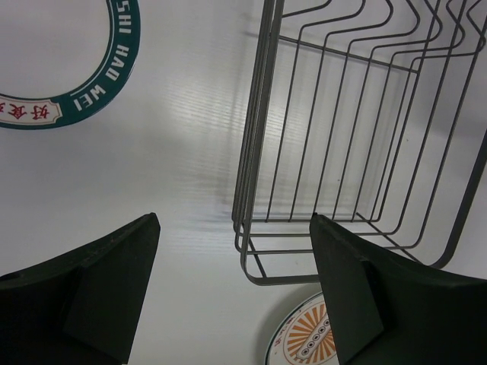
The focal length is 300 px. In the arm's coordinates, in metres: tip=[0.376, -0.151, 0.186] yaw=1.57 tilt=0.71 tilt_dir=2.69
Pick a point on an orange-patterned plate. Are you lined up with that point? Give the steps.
Orange-patterned plate: pixel (303, 338)
Spot straight below the gripper: (179, 163)
Offset right in the picture ≈ 0.167 m
Offset up in the picture ≈ -0.275 m
Picture right, in the arm's axes = (cos(yaw), sin(yaw)) = (cos(1.57), sin(1.57)) = (0.001, 1.000)
Picture up, in the arm's axes = (-sin(yaw), cos(yaw)) = (-1.000, 0.001)
Move = offset right · picture right + offset up · picture up = 0.167 · (0.001, 1.000) + (-0.275) · (-1.000, 0.001) = (0.275, 0.167) m
New position = tip + move = (0.376, -0.151) + (0.275, 0.167) = (0.651, 0.016) m
Distance to move = √(0.275² + 0.167²) = 0.322 m
Lined up (within 0.02 m)? 0.322 ≥ 0.02, so no
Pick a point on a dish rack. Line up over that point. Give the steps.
Dish rack: pixel (351, 141)
Spot straight below the gripper: (179, 163)
Offset right in the picture ≈ 0.207 m
Offset up in the picture ≈ 0.016 m
Picture right, in the arm's axes = (cos(yaw), sin(yaw)) = (cos(1.57), sin(1.57)) = (0.001, 1.000)
Picture up, in the arm's axes = (-sin(yaw), cos(yaw)) = (-1.000, 0.001)
Move = offset right · picture right + offset up · picture up = 0.207 · (0.001, 1.000) + 0.016 · (-1.000, 0.001) = (-0.016, 0.207) m
New position = tip + move = (0.376, -0.151) + (-0.016, 0.207) = (0.360, 0.056) m
Distance to move = √((-0.016)² + 0.207²) = 0.208 m
Lined up before moving (within 0.02 m)? 0.208 ≥ 0.02, so no
